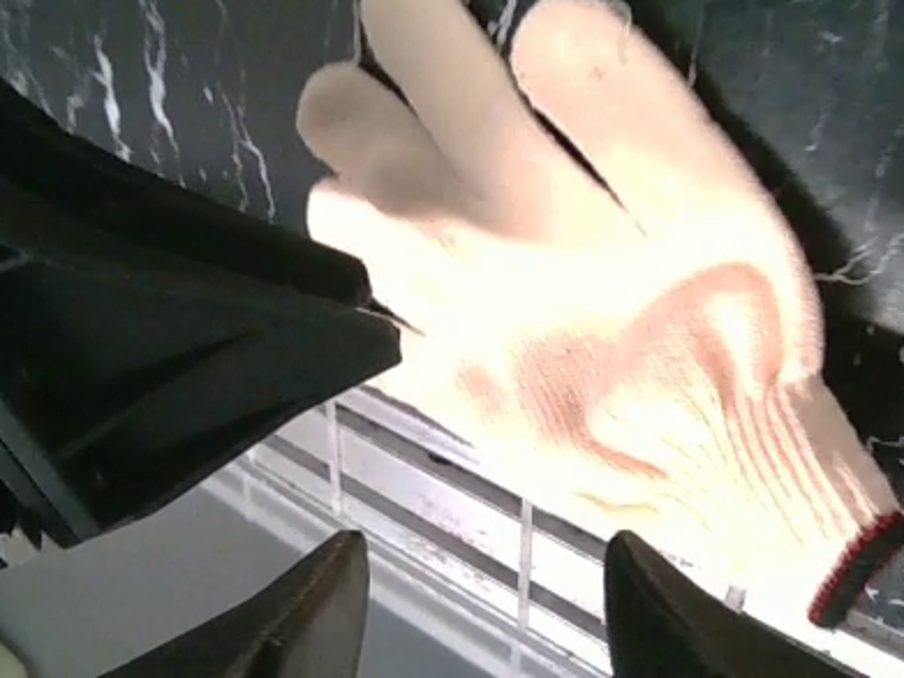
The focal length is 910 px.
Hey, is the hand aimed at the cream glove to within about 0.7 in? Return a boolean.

False

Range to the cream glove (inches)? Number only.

9.1

